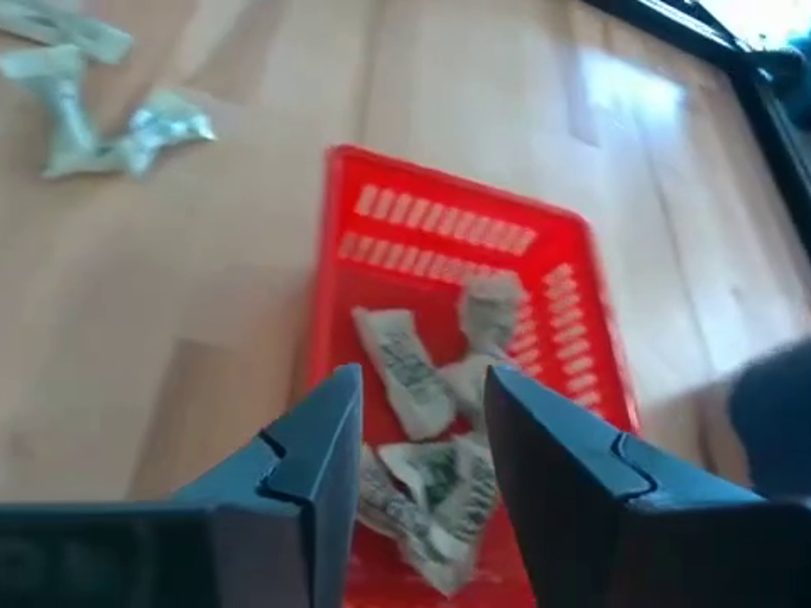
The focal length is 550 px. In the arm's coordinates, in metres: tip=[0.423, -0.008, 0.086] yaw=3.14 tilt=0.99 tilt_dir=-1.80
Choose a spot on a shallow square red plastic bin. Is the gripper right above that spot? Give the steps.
Shallow square red plastic bin: pixel (426, 228)
Where the gripper would land: (321, 506)
Gap right in the image ≈ 0.028 m
Gap up in the image ≈ 0.103 m
Image right, in the arm's axes = (cos(yaw), sin(yaw)) = (cos(3.14), sin(3.14)) = (-1.000, 0.002)
Image up, in the arm's axes = (-sin(yaw), cos(yaw)) = (-0.002, -1.000)
Move = gap right × image right + gap up × image up = 0.028 × (-1.000, 0.002) + 0.103 × (-0.002, -1.000) = (-0.028, -0.103) m
Target = tip + move = (0.423, -0.008) + (-0.028, -0.103) = (0.395, -0.111) m
Length of the move = √((-0.028)² + (-0.103)²) = 0.107 m
Lined up (within 0.02 m)? 0.107 ≥ 0.02, so no
